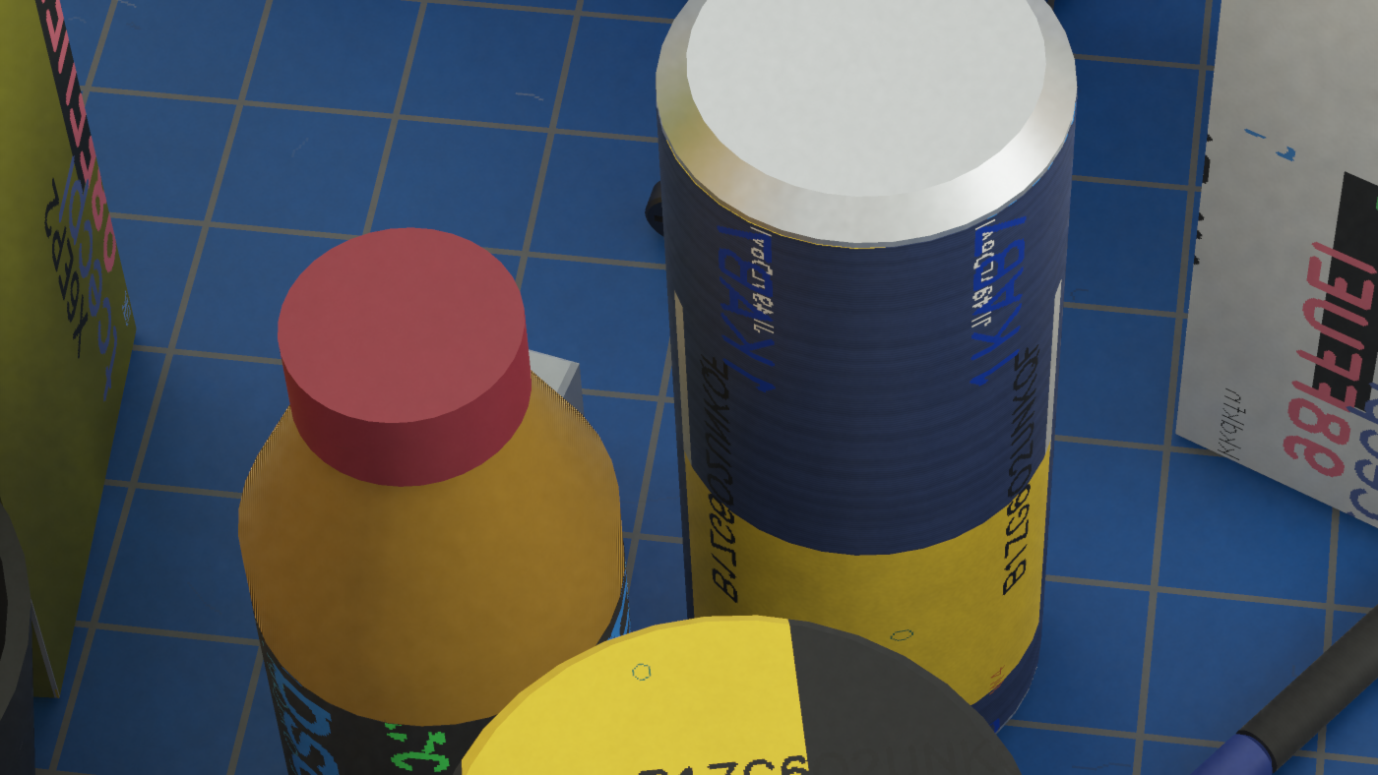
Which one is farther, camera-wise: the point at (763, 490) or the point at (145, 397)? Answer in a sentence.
Of the pair the point at (763, 490) and the point at (145, 397), the one farther out is the point at (145, 397).
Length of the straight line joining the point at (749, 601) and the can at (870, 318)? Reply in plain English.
Straight-line distance, the point at (749, 601) to the can at (870, 318): 74 millimeters.
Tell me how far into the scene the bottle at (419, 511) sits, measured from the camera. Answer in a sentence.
The camera's distance to the bottle at (419, 511) comes out to 492 millimeters.
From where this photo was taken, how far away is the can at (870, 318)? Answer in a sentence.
In this image, the depth of the can at (870, 318) is roughly 502 millimeters.
